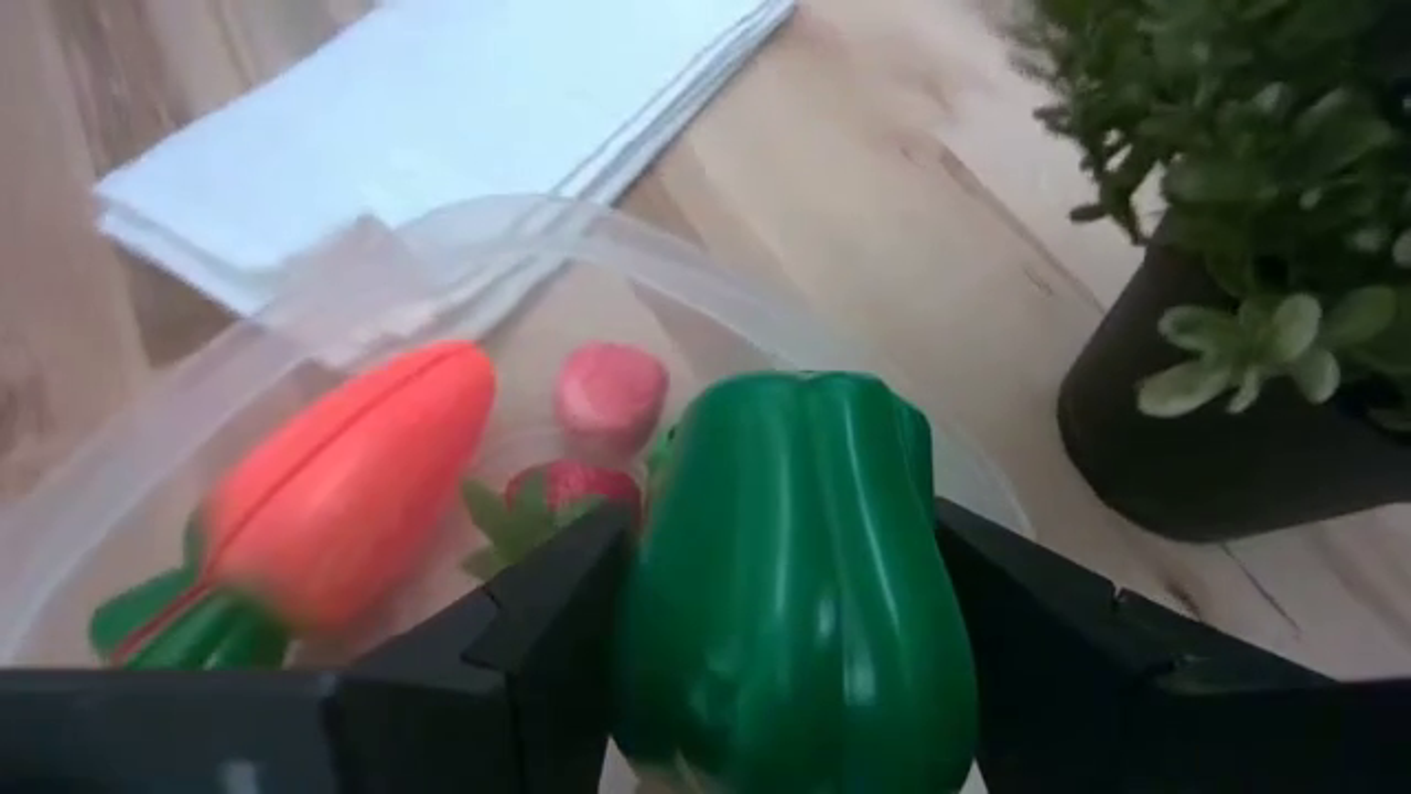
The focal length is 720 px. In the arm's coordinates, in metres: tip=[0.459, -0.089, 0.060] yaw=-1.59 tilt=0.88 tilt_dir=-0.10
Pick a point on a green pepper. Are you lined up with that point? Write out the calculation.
Green pepper: at (796, 585)
Going straight down, the gripper lands at: (775, 526)
Error right in the picture ~ -0.004 m
Error up in the picture ~ -0.016 m
Picture right, in the arm's axes = (cos(yaw), sin(yaw)) = (cos(-1.59), sin(-1.59)) = (-0.019, -1.000)
Picture up, in the arm's axes = (-sin(yaw), cos(yaw)) = (1.000, -0.019)
Move = error right * picture right + error up * picture up = -0.004 * (-0.019, -1.000) + (-0.016) * (1.000, -0.019) = (-0.016, 0.004) m
New position = tip + move = (0.459, -0.089) + (-0.016, 0.004) = (0.443, -0.085) m
Distance to move = sqrt((-0.016)**2 + 0.004**2) = 0.016 m
Lined up (within 0.02 m)? 0.016 < 0.02, so yes
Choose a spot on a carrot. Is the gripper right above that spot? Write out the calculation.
Carrot: at (342, 508)
Going straight down, the gripper lands at: (775, 526)
Error right in the picture ~ -0.078 m
Error up in the picture ~ 0.013 m
Picture right, in the arm's axes = (cos(yaw), sin(yaw)) = (cos(-1.59), sin(-1.59)) = (-0.019, -1.000)
Picture up, in the arm's axes = (-sin(yaw), cos(yaw)) = (1.000, -0.019)
Move = error right * picture right + error up * picture up = -0.078 * (-0.019, -1.000) + 0.013 * (1.000, -0.019) = (0.014, 0.078) m
New position = tip + move = (0.459, -0.089) + (0.014, 0.078) = (0.473, -0.011) m
Distance to move = sqrt(0.014**2 + 0.078**2) = 0.079 m
Lined up (within 0.02 m)? 0.079 >= 0.02, so no
